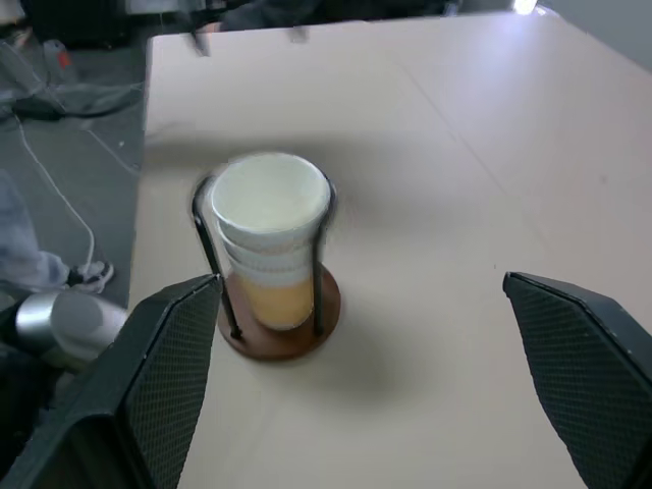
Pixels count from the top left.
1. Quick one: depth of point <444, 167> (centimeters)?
47.5 cm
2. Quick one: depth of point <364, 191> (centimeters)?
44.2 cm
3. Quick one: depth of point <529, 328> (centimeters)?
9.3 cm
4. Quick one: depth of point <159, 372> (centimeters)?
6.6 cm
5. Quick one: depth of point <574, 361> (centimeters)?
7.6 cm
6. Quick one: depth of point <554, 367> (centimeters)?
8.2 cm
